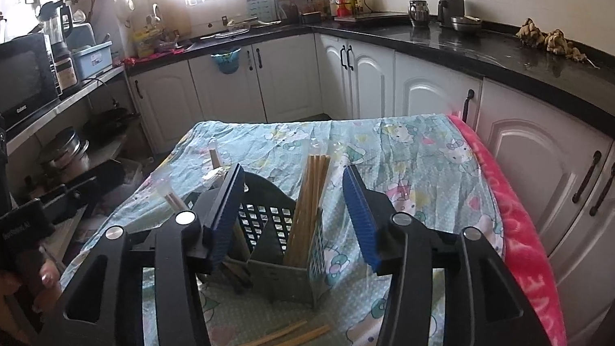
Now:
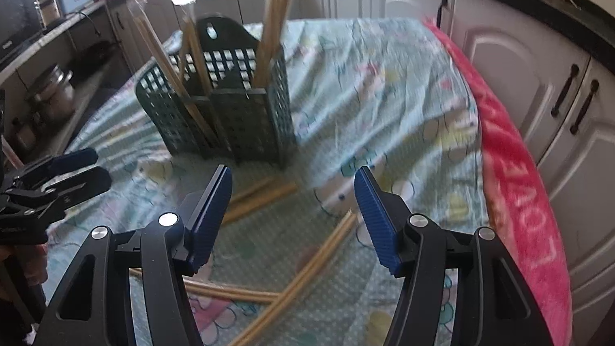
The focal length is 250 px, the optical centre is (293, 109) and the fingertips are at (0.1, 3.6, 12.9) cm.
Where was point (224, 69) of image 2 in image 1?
[258, 222]
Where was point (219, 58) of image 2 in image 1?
[252, 210]
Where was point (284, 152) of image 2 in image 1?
[318, 296]
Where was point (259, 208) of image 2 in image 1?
out of view
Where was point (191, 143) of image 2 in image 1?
[224, 280]
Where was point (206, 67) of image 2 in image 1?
[240, 221]
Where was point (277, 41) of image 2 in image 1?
[316, 207]
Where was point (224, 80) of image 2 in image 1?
[260, 239]
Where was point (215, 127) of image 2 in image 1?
[250, 278]
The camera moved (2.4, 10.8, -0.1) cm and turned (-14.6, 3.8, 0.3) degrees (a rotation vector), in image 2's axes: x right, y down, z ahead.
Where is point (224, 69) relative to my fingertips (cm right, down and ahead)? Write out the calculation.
Same point in image 1: (258, 222)
Lens distortion: too large to triangulate
Depth by eye ≈ 30.4 cm
Right of the camera ≈ -8.7 cm
Down from the camera ≈ -5.0 cm
From the fingertips = (right, down, depth) − fingertips = (-8.7, -5.0, 30.4) − (0.1, 3.6, 12.9) = (-8.8, -8.6, 17.5) cm
Is that point where the fingertips would close? no
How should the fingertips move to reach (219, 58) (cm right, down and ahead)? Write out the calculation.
Same point in image 1: (252, 210)
Lens distortion: too large to triangulate
Depth by eye ≈ 29.5 cm
Right of the camera ≈ -9.2 cm
Down from the camera ≈ -6.3 cm
From the fingertips = (right, down, depth) − fingertips = (-9.2, -6.3, 29.5) − (0.1, 3.6, 12.9) = (-9.3, -9.9, 16.6) cm
Is that point where the fingertips would close? no
